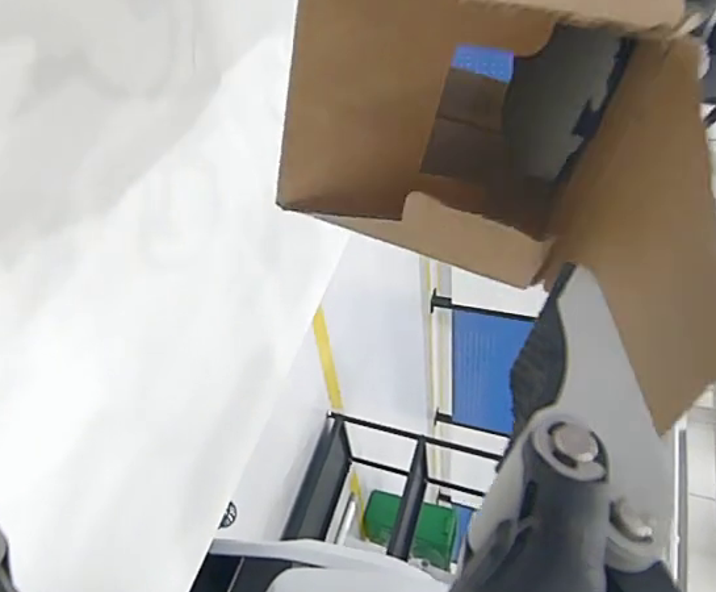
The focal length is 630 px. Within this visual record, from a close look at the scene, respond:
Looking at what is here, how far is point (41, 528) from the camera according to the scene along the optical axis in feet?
0.803

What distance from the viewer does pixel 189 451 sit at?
37.4 cm

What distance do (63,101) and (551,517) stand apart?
0.206 m

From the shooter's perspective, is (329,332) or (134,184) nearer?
(134,184)

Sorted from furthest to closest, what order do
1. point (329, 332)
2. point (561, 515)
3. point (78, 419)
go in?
point (329, 332) → point (78, 419) → point (561, 515)

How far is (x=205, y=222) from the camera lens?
34.1 centimetres

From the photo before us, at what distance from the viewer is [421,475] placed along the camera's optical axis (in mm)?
2523

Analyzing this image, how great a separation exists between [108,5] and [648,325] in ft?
0.702

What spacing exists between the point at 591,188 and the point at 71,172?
0.581 feet

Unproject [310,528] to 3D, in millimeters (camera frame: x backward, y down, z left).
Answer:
(-2477, 881, 183)

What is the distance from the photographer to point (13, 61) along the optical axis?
0.184m

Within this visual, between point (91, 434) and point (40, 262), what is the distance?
91 millimetres

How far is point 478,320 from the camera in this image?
4143mm

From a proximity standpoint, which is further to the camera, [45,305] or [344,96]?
[45,305]

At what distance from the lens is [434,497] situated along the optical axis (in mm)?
3285

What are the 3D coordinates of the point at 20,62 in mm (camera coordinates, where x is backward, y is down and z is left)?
(-188, -77, 111)

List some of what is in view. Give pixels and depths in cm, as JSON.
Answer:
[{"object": "carton", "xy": [403, 63], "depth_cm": 15.8}]

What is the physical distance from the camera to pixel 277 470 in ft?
7.174
